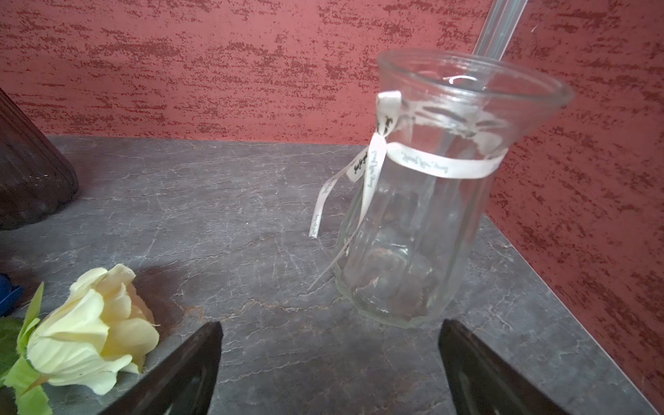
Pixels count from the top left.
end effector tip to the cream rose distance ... 140 mm
